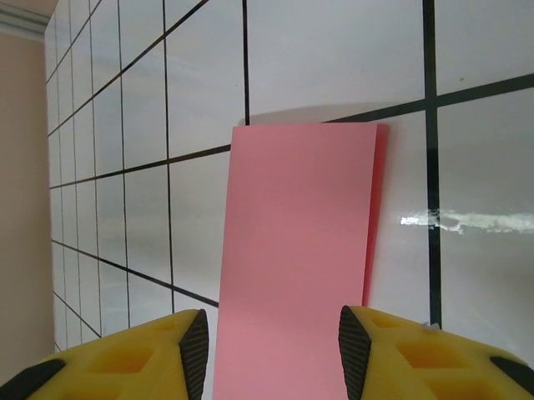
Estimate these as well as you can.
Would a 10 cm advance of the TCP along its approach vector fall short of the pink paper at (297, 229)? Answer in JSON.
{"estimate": false}

